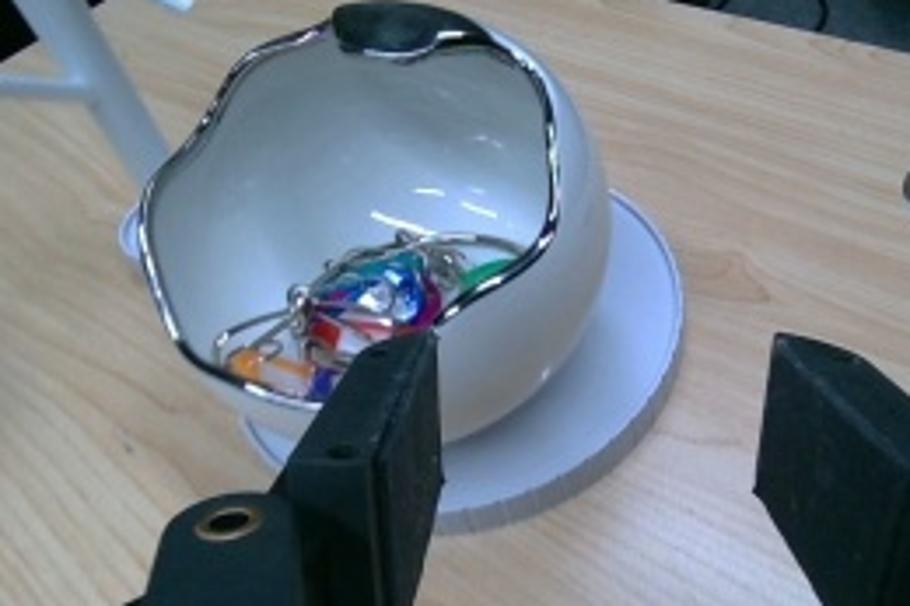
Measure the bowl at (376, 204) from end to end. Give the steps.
Actual size ≈ 12.2 cm
Endpoints: (249, 415), (520, 49)
Size in the image = √((520 - 249)² + (415 - 49)²) = 455 px
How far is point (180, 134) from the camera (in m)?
0.404
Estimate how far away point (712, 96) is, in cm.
36.1
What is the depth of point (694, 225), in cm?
31.0
